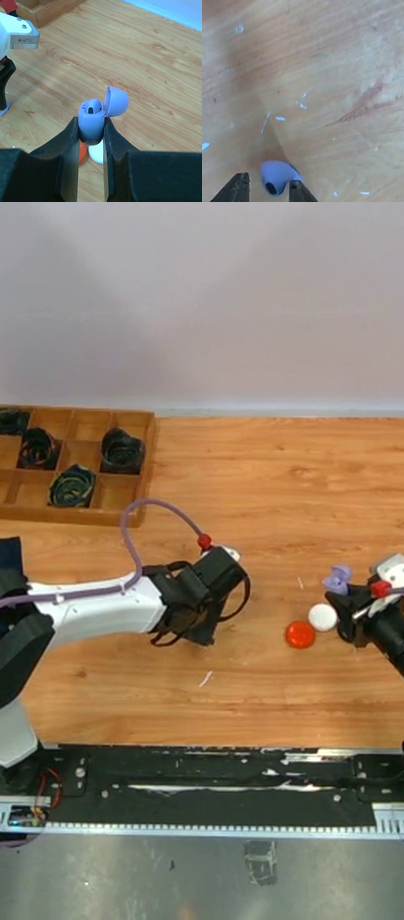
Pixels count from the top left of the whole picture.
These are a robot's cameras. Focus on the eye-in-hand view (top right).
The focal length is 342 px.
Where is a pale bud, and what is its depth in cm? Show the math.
Pixel: (277, 175)
Opposite edges: (262, 183), (293, 167)
Span in the image = sqrt((293 - 262)^2 + (183 - 167)^2) = 35 px
Physical span ≈ 1.6 cm
Distance from the camera = focal length * physical span / span in the image = 342 * 1.6 / 35 = 15.6 cm
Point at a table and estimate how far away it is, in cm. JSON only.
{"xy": [376, 61], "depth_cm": 13.6}
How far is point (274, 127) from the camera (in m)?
0.148
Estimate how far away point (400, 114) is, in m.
0.145
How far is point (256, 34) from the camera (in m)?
0.133
